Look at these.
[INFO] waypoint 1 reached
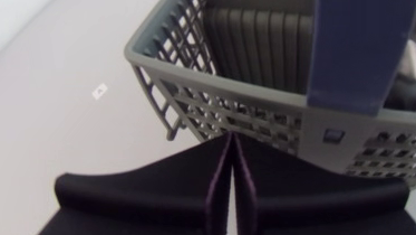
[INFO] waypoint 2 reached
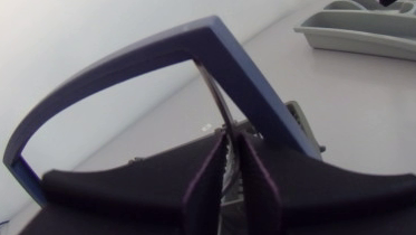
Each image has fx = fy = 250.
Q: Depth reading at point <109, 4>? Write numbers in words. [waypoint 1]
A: Fourteen inches.
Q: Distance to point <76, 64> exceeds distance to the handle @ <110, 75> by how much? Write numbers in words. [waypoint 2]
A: Twenty inches.
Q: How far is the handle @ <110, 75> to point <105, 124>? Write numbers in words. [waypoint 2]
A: Twenty-five inches.
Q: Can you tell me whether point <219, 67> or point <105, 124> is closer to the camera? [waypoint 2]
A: Point <219, 67>.
